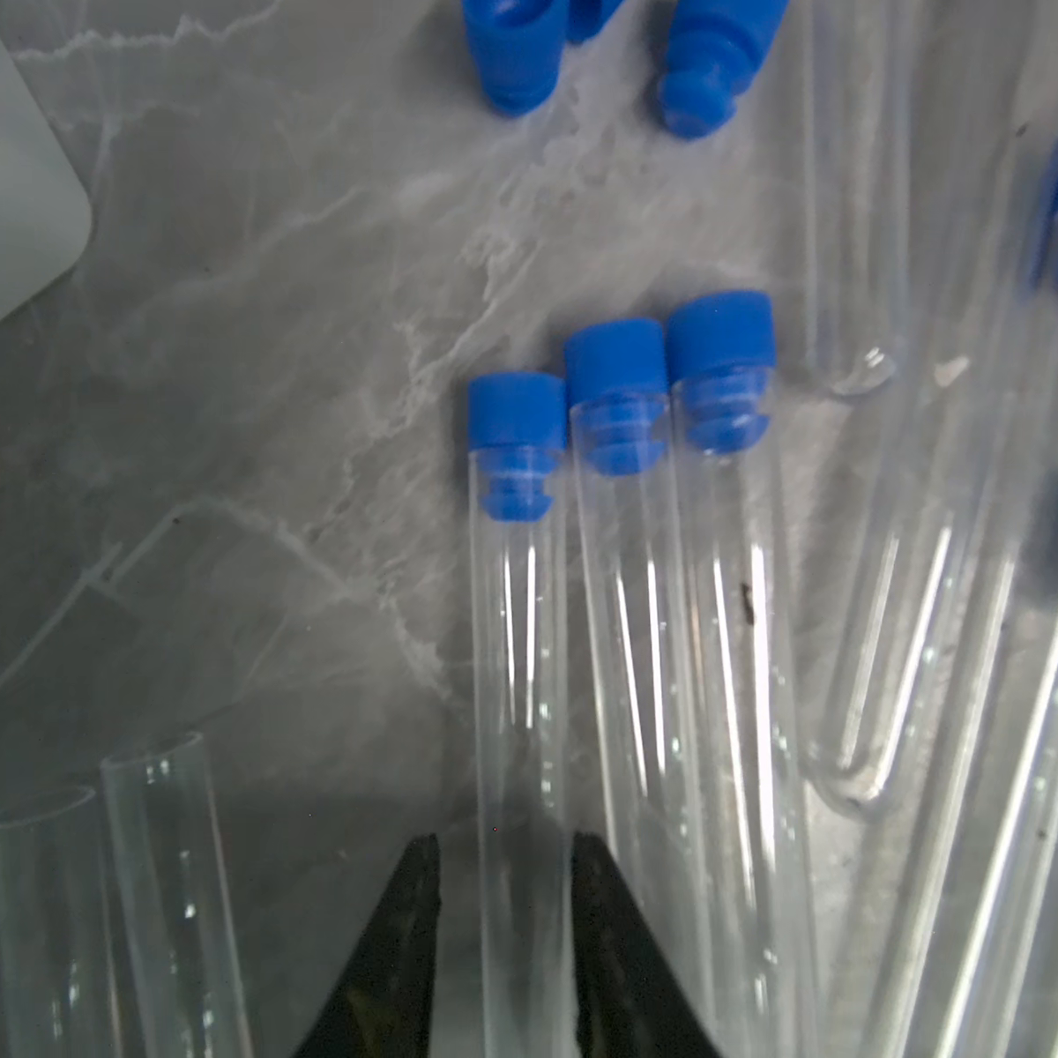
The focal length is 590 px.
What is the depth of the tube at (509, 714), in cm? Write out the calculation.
Physical size: about 1.5 cm
Edges: (475, 715), (565, 714)
Size in pixels = sqrt((565 - 475)^2 + (715 - 714)^2) = 90 px
Distance = focal length * physical size / size in pixels = 590 * 1.5 / 90 = 9.8 cm
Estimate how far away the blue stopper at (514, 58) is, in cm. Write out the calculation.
Physical size: about 1.4 cm
Edges: (473, 58), (561, 58)
Size in pixels = 561 - 473 = 88 px
Distance = focal length * physical size / size in pixels = 590 * 1.4 / 88 = 9.4 cm
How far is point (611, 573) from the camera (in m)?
0.100
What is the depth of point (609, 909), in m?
0.075
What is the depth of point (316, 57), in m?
0.104
